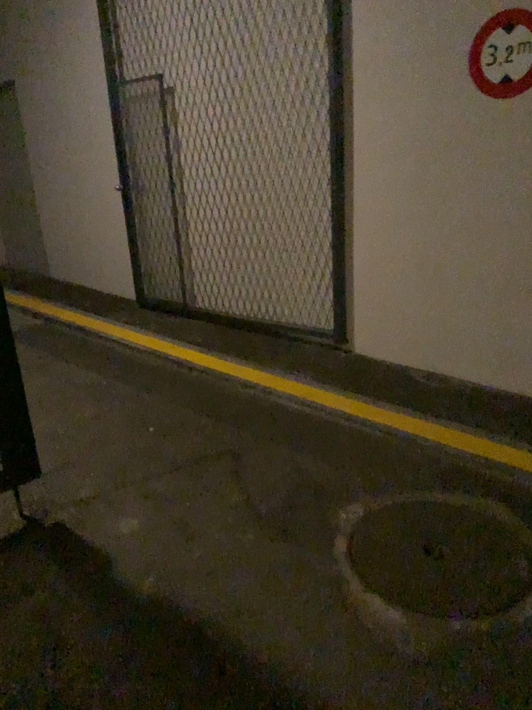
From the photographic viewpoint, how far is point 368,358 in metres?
3.89

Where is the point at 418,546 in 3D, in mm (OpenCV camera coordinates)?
(582, 754, 2203)

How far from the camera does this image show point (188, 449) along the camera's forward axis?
9.89 feet

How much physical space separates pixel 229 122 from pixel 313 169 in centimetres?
85

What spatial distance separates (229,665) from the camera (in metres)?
1.74

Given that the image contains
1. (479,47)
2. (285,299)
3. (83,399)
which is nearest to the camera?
(479,47)

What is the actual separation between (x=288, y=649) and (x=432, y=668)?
1.40 feet

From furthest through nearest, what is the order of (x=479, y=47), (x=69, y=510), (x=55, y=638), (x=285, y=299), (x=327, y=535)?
(x=285, y=299), (x=479, y=47), (x=69, y=510), (x=327, y=535), (x=55, y=638)

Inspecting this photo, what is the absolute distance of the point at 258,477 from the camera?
273 centimetres

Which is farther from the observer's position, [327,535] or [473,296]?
[473,296]

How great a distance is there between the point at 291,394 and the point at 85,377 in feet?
4.95

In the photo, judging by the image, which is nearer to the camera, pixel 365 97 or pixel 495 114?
pixel 495 114

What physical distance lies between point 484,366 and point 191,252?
2624mm

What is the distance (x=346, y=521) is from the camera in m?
2.37

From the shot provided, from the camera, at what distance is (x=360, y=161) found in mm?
3564

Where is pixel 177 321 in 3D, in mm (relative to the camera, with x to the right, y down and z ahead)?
(-749, -218, 4980)

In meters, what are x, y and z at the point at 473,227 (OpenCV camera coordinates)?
(1.14, -0.65, 3.18)

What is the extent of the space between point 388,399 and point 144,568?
174cm

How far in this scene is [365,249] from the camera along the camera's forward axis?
3.72m

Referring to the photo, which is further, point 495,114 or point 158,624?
point 495,114

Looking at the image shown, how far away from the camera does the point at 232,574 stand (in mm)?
2119

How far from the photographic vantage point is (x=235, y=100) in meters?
4.14

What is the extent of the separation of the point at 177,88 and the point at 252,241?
1.35 meters
